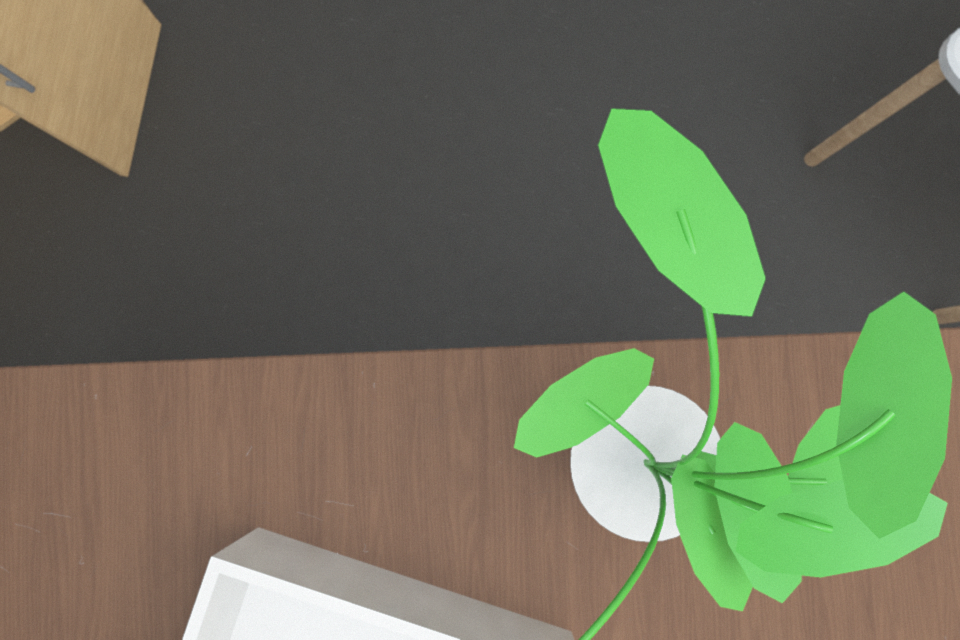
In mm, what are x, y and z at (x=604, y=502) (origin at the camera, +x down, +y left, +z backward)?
(142, -97, -587)

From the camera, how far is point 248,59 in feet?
4.846

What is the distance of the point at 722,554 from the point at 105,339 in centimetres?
128.8

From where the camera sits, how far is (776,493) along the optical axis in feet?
1.505

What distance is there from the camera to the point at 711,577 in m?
0.475

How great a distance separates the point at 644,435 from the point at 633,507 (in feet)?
0.184

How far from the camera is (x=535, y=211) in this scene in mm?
1448

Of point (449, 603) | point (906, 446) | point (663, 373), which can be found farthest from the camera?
point (663, 373)

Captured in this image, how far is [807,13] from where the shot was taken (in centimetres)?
148.0

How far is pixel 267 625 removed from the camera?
68.2 cm

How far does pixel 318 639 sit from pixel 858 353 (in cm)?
53.7

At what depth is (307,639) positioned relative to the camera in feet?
2.234

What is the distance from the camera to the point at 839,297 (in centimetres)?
143.1

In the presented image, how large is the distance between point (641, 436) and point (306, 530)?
319 mm

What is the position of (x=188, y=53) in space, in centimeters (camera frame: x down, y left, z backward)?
(-52.1, 57.0, -147.9)

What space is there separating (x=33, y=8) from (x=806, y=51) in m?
1.342

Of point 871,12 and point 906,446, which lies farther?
point 871,12

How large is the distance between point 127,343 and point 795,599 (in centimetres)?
122.6

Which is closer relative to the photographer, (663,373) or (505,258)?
(663,373)

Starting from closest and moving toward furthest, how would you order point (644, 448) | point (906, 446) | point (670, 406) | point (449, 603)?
point (906, 446) < point (644, 448) < point (670, 406) < point (449, 603)

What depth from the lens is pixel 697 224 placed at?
32.6cm

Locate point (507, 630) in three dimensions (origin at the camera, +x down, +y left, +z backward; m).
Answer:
(0.257, -0.023, -0.626)
